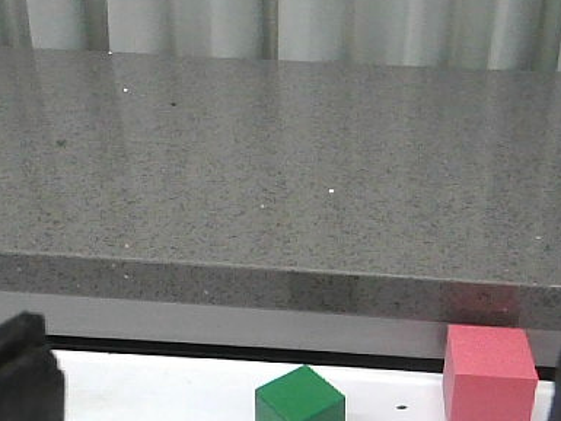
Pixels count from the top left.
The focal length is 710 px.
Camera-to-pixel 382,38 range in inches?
45.2
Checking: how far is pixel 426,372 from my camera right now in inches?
24.1
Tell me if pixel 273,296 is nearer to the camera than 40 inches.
Yes.
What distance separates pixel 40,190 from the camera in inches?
28.4
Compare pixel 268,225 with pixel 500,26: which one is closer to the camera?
pixel 268,225
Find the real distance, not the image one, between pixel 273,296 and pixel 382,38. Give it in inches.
26.6
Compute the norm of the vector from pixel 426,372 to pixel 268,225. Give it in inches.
7.5
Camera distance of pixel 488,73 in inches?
42.7
